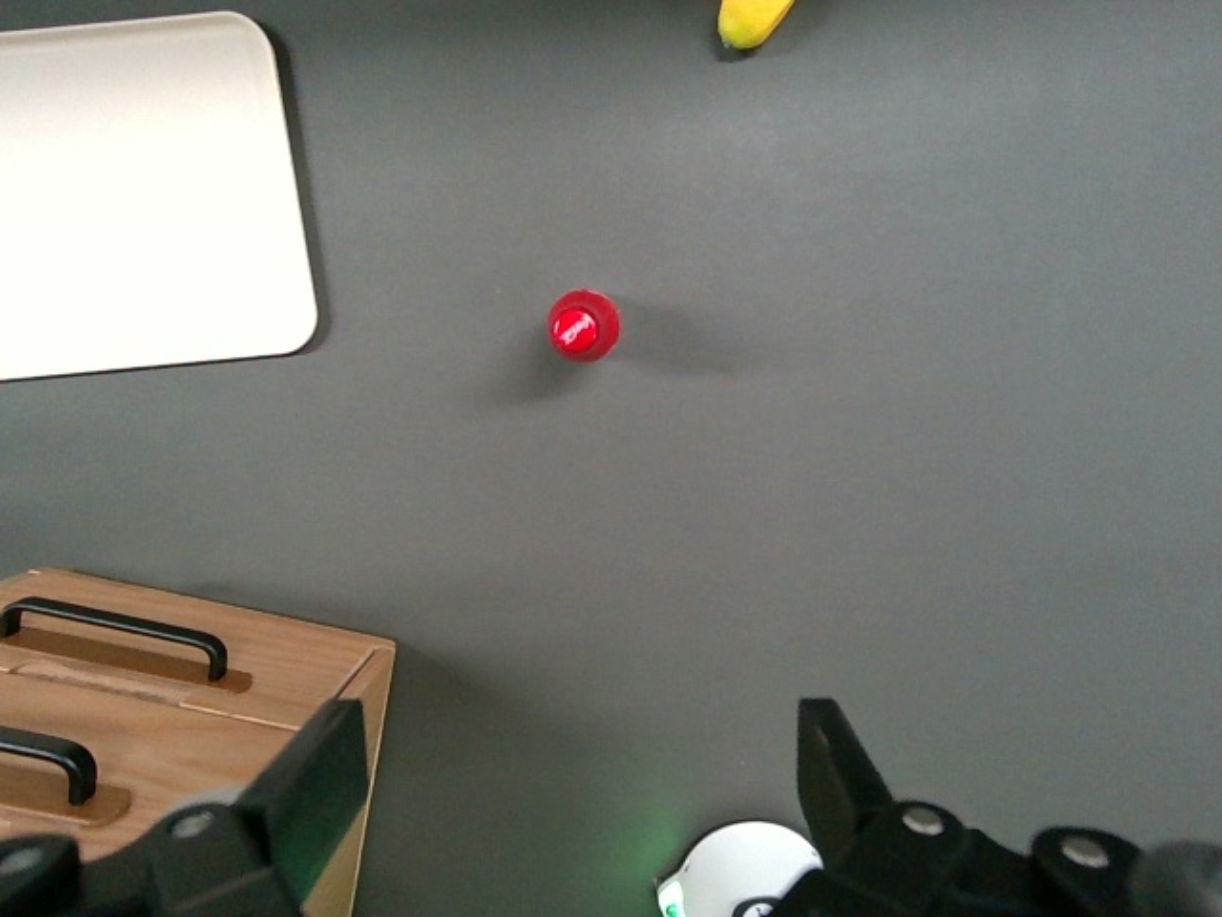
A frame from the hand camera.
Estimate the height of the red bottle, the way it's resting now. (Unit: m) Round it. About 0.17 metres
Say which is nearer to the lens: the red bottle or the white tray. The red bottle
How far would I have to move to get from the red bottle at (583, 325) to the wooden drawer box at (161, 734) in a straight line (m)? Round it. About 0.37 metres
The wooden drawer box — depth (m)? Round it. About 0.46 metres
